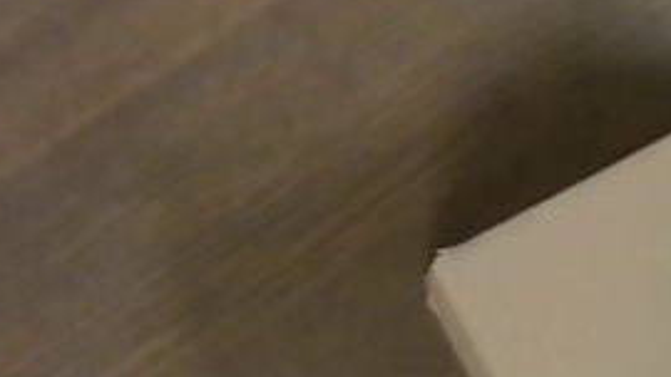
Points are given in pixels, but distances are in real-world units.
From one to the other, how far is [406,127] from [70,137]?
0.131 metres

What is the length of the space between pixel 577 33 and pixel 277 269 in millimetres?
161

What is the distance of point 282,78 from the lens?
0.347 metres

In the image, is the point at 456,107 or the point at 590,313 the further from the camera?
the point at 456,107

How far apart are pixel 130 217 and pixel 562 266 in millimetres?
187

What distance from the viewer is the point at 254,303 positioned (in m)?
0.336

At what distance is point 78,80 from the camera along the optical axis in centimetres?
35.2

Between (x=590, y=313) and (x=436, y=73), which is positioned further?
(x=436, y=73)

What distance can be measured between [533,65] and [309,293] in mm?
134

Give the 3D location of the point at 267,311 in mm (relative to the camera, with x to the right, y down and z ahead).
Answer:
(-26, 50, 336)

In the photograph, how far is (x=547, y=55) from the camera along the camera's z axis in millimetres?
340

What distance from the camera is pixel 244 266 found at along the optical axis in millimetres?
338

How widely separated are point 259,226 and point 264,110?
4.7 cm

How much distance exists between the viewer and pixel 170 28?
13.87 inches

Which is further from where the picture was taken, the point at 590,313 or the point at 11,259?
the point at 11,259

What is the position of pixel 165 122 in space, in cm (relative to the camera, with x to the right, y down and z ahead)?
(-6.5, -2.5, 34.8)

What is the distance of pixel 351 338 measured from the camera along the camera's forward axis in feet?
1.088

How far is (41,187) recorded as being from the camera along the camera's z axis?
1.141 feet

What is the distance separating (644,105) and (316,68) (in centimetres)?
13.9

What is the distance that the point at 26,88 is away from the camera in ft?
1.159

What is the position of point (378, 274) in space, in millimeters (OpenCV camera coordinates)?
(18, 35, 334)
